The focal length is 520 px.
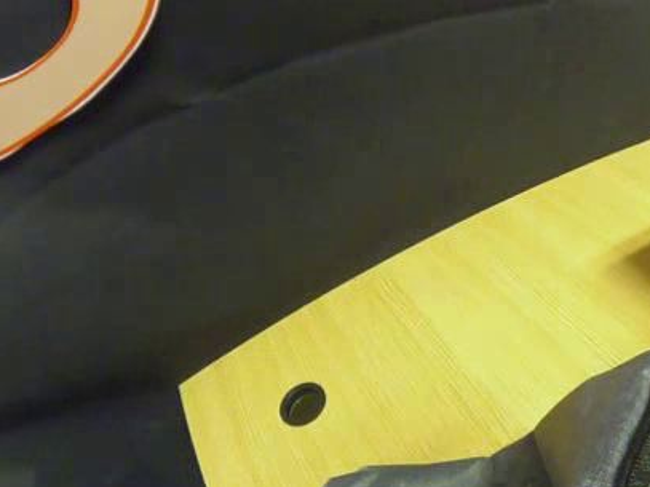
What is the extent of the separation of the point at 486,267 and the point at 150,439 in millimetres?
569

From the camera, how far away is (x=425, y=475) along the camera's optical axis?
403mm

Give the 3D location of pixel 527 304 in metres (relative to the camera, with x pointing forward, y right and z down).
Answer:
(0.539, 0.229, 0.077)

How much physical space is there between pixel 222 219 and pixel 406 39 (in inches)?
10.89

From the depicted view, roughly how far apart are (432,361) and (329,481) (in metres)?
0.187

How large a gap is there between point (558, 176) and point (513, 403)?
438 mm

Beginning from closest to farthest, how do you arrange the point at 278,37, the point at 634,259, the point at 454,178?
1. the point at 278,37
2. the point at 634,259
3. the point at 454,178

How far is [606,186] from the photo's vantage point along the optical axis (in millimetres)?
667

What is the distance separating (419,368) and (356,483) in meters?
0.165

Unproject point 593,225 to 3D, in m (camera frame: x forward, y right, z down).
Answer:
(0.607, 0.346, -0.035)

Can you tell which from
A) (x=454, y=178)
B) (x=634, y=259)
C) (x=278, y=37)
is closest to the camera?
(x=278, y=37)

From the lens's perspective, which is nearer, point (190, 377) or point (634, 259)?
point (634, 259)

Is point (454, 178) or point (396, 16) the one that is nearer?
point (396, 16)

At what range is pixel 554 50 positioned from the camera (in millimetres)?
544

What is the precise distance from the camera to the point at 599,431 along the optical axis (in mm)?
120

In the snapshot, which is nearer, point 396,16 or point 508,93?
point 396,16

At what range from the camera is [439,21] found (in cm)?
48.4

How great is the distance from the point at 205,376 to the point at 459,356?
0.357 metres

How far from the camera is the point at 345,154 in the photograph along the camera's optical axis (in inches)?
22.27

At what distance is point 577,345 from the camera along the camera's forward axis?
1.525 feet

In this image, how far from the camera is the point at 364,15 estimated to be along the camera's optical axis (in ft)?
1.507

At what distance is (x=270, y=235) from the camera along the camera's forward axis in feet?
1.974

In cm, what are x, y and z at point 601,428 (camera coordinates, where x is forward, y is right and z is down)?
(12.1, 7.7, 6.0)
